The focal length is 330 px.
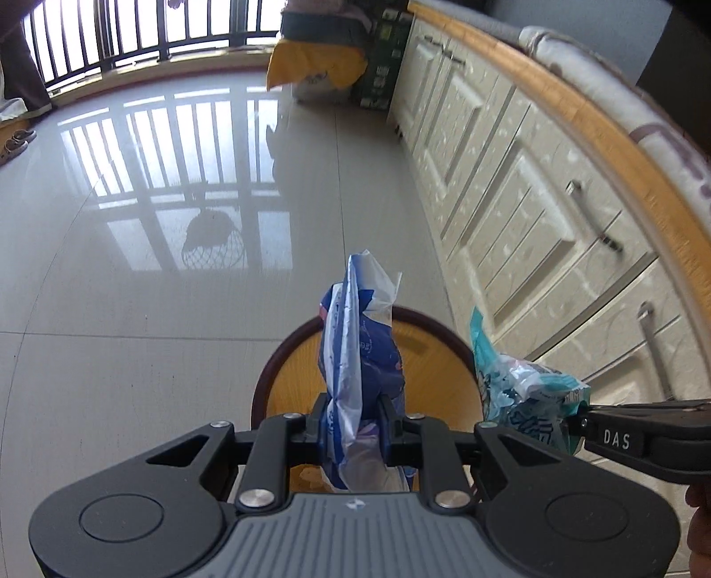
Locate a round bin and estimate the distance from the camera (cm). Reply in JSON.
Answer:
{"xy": [445, 356], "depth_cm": 37.5}

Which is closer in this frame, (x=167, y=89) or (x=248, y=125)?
(x=248, y=125)

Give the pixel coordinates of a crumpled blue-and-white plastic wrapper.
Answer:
(358, 338)

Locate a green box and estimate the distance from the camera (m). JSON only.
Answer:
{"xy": [382, 67], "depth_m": 0.964}

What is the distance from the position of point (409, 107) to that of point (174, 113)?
941mm

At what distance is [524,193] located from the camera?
15.94 inches

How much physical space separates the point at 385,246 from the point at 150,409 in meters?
0.61

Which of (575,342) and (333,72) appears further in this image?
(333,72)

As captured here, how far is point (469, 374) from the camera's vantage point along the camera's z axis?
35.0 cm

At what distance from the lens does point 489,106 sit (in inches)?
17.95

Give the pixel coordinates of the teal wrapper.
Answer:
[511,383]

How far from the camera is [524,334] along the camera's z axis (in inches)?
16.74

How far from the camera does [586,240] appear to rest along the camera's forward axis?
0.30 m

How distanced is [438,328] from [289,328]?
348mm

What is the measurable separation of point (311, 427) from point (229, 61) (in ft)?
6.23

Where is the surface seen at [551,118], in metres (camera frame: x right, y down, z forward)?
(0.256, -0.269, 0.313)

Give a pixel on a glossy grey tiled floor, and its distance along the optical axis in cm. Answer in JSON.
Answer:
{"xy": [156, 267], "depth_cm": 64.8}

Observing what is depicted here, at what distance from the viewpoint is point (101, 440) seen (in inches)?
17.65

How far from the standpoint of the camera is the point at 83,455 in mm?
423

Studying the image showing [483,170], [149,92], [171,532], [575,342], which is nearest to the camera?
[171,532]

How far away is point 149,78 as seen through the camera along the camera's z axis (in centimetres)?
116.8

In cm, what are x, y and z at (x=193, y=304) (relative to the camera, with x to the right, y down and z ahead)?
(-33.1, -4.0, 62.0)
